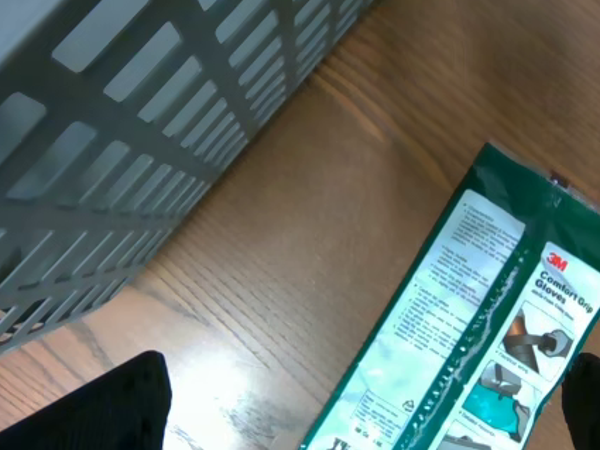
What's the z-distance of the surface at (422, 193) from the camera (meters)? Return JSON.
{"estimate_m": 0.331}

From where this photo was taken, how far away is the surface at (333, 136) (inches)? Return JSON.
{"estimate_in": 13.4}

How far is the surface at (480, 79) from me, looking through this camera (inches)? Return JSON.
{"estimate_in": 13.1}

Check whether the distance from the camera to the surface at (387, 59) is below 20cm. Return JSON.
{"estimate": false}

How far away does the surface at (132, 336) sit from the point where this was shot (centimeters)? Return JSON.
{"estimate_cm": 34.2}

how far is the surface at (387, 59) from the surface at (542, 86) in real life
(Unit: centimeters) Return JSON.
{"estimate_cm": 12.2}

